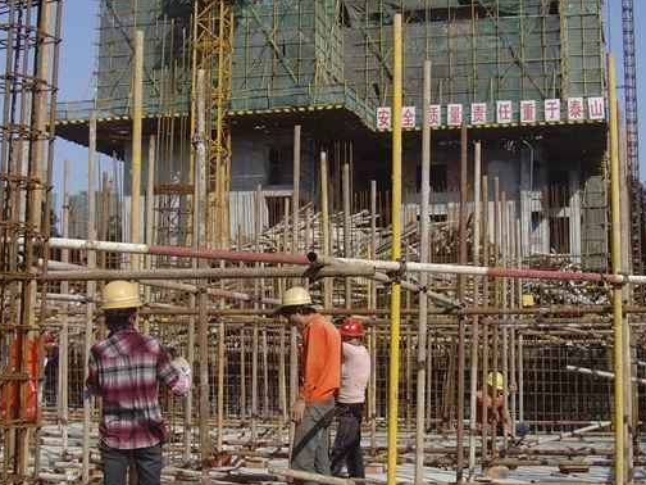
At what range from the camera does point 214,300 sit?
473 inches

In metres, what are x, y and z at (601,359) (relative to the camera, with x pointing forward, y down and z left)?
(21.04, 2.33, -5.54)

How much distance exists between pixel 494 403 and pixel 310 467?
17.3 ft

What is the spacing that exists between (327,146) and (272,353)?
20.4m

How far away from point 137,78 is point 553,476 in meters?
6.30

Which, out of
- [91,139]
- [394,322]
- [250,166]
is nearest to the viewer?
[394,322]

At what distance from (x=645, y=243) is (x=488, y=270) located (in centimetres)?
3092

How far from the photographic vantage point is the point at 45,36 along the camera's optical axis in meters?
5.32

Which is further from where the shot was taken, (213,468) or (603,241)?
(603,241)

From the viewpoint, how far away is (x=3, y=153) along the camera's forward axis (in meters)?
5.36

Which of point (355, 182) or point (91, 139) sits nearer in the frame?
point (91, 139)

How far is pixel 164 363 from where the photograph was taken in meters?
6.27

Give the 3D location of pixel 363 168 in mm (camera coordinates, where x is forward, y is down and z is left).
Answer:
(40421, -2840, -1553)

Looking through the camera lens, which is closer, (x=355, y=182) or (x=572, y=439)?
(x=572, y=439)

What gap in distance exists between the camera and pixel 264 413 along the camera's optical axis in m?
17.0

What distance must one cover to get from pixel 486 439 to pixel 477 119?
24.6m

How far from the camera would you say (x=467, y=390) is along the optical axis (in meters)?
16.9

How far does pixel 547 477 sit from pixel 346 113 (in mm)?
24361

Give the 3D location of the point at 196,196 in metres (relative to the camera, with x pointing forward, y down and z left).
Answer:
(8.61, -0.38, 1.04)

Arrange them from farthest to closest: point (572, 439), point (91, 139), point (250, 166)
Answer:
point (250, 166), point (572, 439), point (91, 139)

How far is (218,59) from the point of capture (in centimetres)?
3598

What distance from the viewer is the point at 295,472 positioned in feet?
24.0

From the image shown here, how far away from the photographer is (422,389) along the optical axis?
24.3ft
